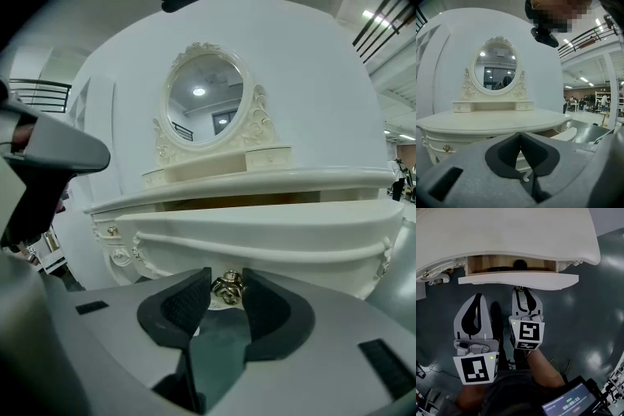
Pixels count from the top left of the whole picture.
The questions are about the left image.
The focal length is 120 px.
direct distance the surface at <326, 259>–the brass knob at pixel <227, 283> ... 3.4 in
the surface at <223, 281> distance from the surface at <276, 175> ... 5.1 in
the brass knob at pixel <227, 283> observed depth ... 3.8 in
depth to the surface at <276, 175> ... 5.1 in
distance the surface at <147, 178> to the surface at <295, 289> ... 27.1 in
